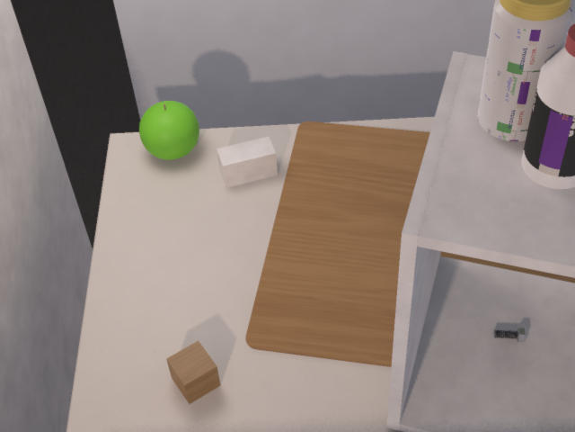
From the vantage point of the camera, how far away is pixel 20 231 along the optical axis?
3.781ft

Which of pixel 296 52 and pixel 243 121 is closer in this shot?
pixel 296 52

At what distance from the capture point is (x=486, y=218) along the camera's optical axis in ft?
2.454

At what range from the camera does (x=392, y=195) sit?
121.5 centimetres

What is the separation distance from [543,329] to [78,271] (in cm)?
74.3

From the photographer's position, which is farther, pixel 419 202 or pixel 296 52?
pixel 296 52

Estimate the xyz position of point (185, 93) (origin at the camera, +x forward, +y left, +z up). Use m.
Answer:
(1.604, 0.181, 0.218)

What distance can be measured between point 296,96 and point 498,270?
630 mm

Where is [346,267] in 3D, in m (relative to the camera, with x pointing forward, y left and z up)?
(1.138, -0.074, -0.065)

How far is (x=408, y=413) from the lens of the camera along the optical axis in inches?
38.81

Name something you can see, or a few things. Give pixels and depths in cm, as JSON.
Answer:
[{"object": "block", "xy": [193, 372], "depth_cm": 100.3}]

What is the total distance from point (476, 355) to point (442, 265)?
13.3 cm

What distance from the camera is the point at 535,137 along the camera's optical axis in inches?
29.30

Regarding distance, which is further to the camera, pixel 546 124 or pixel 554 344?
pixel 554 344

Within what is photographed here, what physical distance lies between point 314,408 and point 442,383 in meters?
0.145

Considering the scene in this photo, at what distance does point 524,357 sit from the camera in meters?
1.025

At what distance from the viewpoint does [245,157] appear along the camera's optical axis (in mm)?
1218

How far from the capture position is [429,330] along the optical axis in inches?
41.53
